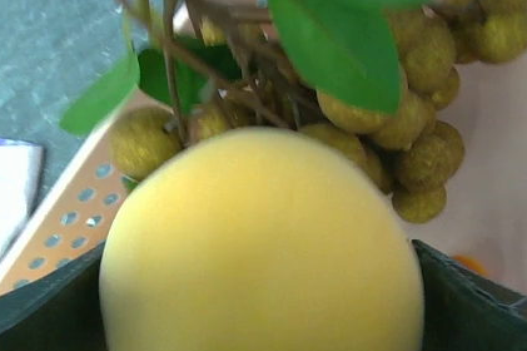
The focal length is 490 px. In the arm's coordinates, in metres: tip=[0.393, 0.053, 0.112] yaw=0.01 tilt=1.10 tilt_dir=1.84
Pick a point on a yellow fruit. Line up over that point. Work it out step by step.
Yellow fruit: at (263, 307)
Where the gripper would land: (261, 246)
Error right in the image ≈ 0.022 m
Error up in the image ≈ -0.014 m
Image right, in the arm's axes = (cos(yaw), sin(yaw)) = (cos(0.01), sin(0.01)) = (1.000, 0.010)
Image up, in the arm's axes = (-sin(yaw), cos(yaw)) = (-0.010, 1.000)
Move = error right × image right + error up × image up = 0.022 × (1.000, 0.010) + (-0.014) × (-0.010, 1.000) = (0.022, -0.014) m
Goal = tip + move = (0.393, 0.053) + (0.022, -0.014) = (0.415, 0.039) m
Length of the move = √(0.022² + (-0.014)²) = 0.026 m
Lined up already (within 0.02 m)? 0.026 ≥ 0.02, so no
